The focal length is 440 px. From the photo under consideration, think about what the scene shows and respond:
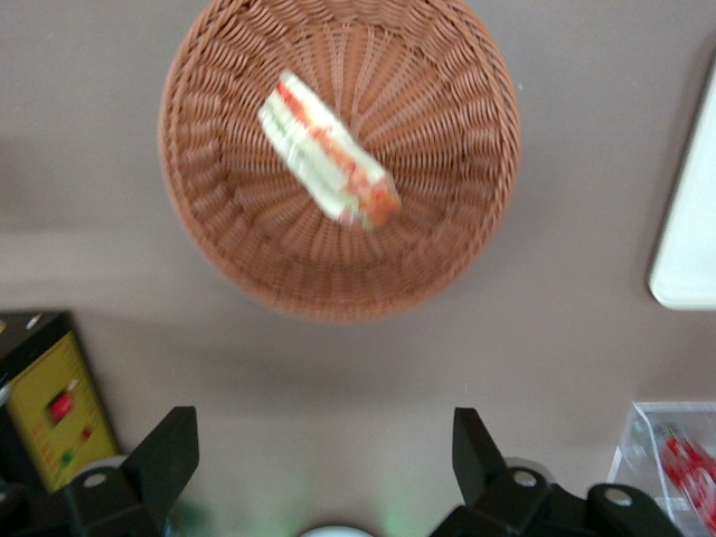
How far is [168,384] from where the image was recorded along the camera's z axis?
520 millimetres

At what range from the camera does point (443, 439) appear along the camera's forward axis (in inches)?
21.46

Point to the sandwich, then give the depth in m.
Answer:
(328, 153), 0.304 m

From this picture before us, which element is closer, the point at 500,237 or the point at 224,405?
the point at 500,237

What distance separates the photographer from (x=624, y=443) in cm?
54.1

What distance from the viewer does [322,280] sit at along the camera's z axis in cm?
42.7

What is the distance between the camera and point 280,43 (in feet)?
1.168

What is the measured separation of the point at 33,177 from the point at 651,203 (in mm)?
600

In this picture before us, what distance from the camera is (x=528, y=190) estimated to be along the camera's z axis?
0.413 metres

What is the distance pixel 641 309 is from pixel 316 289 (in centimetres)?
34.8

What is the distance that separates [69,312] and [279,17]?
38.5 cm

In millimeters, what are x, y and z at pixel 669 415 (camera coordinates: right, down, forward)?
(367, 168, 513)

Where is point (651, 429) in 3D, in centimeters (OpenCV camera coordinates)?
(33.8, 18.0, 50.1)

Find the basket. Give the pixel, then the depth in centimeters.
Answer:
(214, 213), 39.5 centimeters

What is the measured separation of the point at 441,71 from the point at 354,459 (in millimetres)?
464

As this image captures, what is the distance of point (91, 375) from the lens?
1.693 feet

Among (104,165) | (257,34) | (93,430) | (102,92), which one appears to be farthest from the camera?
(93,430)

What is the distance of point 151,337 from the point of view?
1.617 feet

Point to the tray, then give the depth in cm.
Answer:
(689, 245), 42.9 cm

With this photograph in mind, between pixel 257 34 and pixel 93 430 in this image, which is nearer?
pixel 257 34
